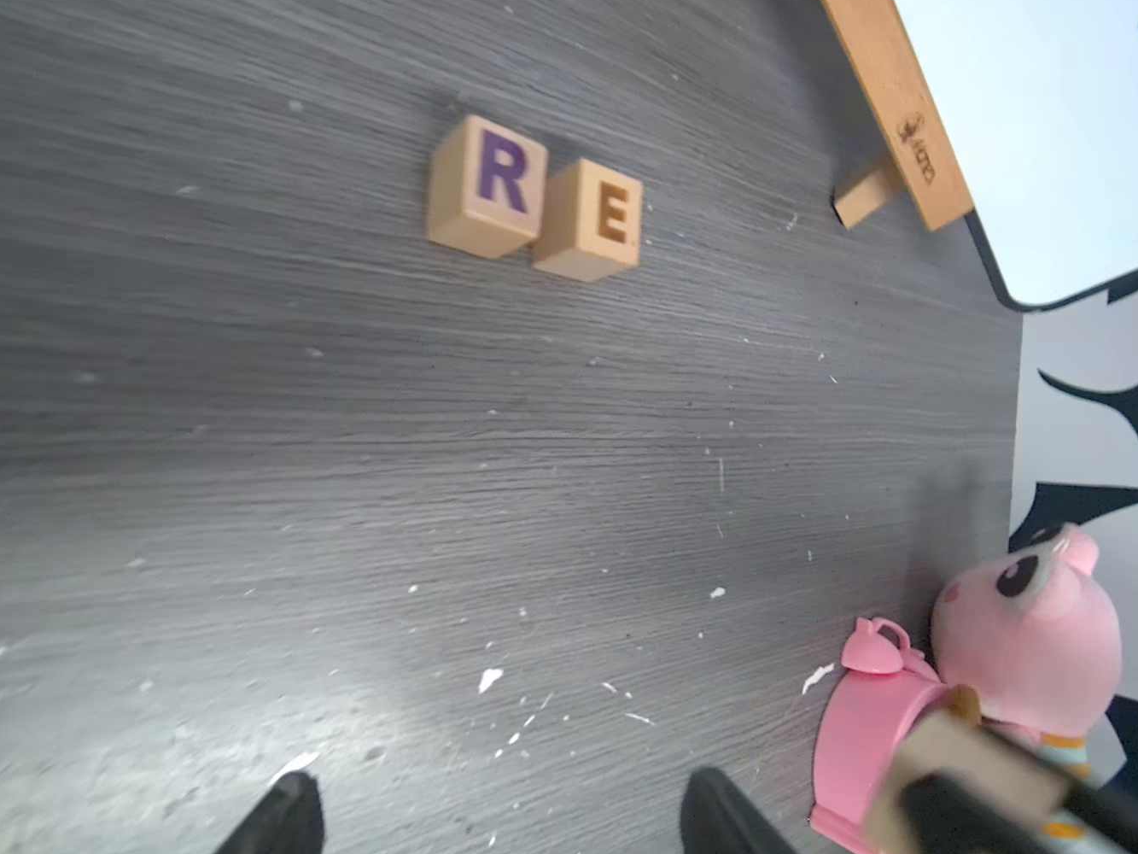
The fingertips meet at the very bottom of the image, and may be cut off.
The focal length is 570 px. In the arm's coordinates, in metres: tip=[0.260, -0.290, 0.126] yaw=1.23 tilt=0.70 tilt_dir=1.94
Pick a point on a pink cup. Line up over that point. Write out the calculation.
Pink cup: pixel (871, 740)
Going straight down, the gripper lands at: (307, 639)
Error right in the image ≈ 0.310 m
Error up in the image ≈ -0.097 m
Image right, in the arm's axes = (cos(yaw), sin(yaw)) = (cos(1.23), sin(1.23)) = (0.334, 0.942)
Image up, in the arm's axes = (-sin(yaw), cos(yaw)) = (-0.942, 0.334)
Move = error right · image right + error up · image up = 0.310 · (0.334, 0.942) + (-0.097) · (-0.942, 0.334) = (0.195, 0.260) m
New position = tip + move = (0.260, -0.290) + (0.195, 0.260) = (0.455, -0.030) m
Distance to move = √(0.195² + 0.260²) = 0.325 m
Lined up already (within 0.02 m)? 0.325 ≥ 0.02, so no
